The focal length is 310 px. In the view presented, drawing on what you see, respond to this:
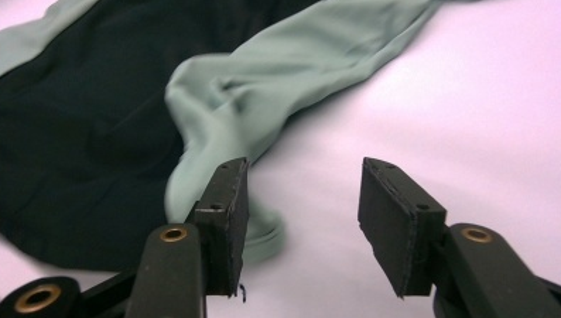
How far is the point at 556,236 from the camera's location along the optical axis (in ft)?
0.450

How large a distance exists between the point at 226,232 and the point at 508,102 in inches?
7.50

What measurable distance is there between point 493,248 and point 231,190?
0.060 metres

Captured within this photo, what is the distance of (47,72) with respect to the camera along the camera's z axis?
9.39 inches

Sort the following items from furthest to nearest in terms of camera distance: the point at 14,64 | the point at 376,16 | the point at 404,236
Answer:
the point at 14,64
the point at 376,16
the point at 404,236

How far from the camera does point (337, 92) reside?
0.660ft

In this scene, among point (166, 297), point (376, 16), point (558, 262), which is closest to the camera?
point (166, 297)

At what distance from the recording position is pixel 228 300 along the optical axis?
5.42 inches

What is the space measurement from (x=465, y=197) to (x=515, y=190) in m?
0.024

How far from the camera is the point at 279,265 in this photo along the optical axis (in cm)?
14.4

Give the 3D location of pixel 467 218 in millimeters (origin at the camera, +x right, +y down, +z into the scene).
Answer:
(89, 28, 147)

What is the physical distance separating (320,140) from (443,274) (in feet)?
0.399

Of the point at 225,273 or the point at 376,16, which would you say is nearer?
the point at 225,273

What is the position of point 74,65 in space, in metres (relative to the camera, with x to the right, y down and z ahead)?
(-0.162, -0.073, 0.238)

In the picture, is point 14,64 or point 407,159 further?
point 14,64

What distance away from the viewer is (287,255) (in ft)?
0.480

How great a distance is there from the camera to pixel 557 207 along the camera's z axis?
0.473 feet

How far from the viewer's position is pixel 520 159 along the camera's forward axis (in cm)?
16.0

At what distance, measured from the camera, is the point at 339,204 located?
158 mm

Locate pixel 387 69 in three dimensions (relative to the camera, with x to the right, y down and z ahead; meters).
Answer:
(0.072, -0.060, 0.207)

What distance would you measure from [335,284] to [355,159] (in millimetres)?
69

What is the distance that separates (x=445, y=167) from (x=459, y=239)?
111mm

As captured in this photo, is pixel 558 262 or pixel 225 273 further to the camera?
pixel 558 262
